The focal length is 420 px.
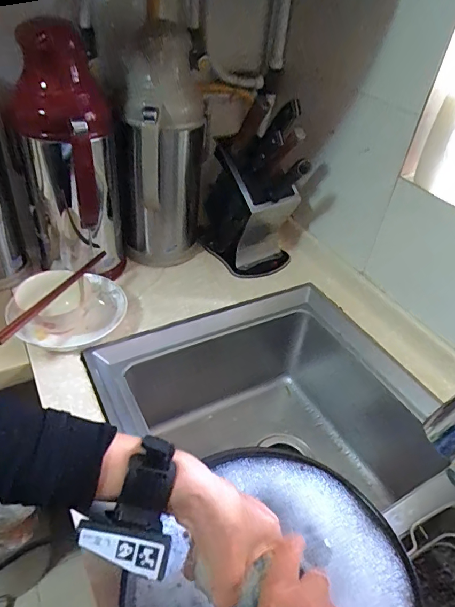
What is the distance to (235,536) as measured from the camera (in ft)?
1.061

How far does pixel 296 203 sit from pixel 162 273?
0.308 meters

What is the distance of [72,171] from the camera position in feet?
2.557

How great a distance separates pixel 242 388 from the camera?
2.872ft

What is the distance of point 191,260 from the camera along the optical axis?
2.975 feet

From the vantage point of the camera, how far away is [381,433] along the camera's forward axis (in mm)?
796

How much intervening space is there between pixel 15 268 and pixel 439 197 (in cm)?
75.6

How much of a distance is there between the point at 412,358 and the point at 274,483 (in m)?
0.407

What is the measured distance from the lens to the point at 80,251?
844 mm

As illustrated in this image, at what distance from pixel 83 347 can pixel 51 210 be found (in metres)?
0.321

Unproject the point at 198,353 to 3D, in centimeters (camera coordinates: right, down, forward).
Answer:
(-5.0, 8.9, 74.9)

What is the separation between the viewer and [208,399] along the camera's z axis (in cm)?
84.7

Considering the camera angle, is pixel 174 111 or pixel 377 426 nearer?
pixel 174 111

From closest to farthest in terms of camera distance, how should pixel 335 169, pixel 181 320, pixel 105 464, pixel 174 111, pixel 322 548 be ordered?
pixel 105 464 → pixel 322 548 → pixel 174 111 → pixel 181 320 → pixel 335 169

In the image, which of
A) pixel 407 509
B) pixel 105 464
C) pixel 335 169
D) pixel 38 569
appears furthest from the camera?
pixel 38 569

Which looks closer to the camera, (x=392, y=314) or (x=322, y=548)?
(x=322, y=548)

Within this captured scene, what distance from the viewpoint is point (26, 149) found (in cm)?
69.1

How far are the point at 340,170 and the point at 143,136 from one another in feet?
1.270

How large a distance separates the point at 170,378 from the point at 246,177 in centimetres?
39.2

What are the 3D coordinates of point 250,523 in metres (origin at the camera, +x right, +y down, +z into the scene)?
(0.019, 0.176, 0.338)

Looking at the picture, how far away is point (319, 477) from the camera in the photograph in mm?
478

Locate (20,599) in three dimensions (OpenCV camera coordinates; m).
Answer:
(-0.575, 0.821, 1.177)

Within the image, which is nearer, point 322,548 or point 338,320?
point 322,548
